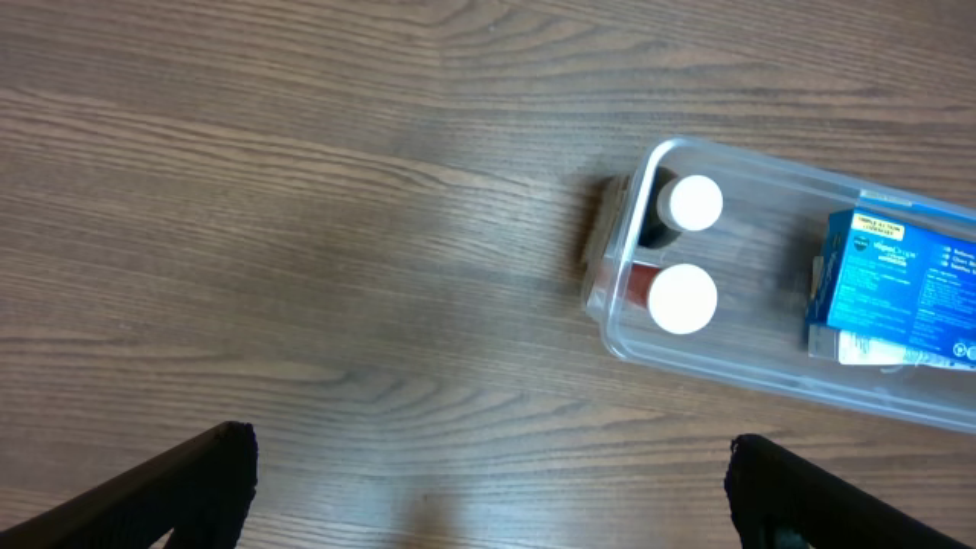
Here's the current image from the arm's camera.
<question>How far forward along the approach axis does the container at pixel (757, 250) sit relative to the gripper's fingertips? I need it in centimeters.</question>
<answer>about 29.0 centimeters</answer>
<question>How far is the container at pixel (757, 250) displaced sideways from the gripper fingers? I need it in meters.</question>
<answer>0.212 meters right</answer>
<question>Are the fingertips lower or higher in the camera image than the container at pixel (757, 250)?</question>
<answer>lower</answer>
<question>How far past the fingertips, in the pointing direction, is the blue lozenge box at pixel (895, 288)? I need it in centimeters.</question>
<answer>about 22.3 centimeters</answer>
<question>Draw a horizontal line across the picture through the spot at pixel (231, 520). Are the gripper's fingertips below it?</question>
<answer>no</answer>
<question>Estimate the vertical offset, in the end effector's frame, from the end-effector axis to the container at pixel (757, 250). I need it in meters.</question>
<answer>0.082 meters down</answer>
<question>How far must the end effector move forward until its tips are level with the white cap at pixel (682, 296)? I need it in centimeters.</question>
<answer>about 14.3 centimeters</answer>
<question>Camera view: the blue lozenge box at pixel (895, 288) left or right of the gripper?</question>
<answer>right</answer>
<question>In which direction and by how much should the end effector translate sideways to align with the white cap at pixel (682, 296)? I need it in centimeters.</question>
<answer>9.5 centimeters right</answer>
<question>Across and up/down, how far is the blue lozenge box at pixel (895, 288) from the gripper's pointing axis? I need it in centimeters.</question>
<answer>27.4 centimeters right / 8.1 centimeters down</answer>
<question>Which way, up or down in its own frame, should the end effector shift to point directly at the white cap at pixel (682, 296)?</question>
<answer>down</answer>
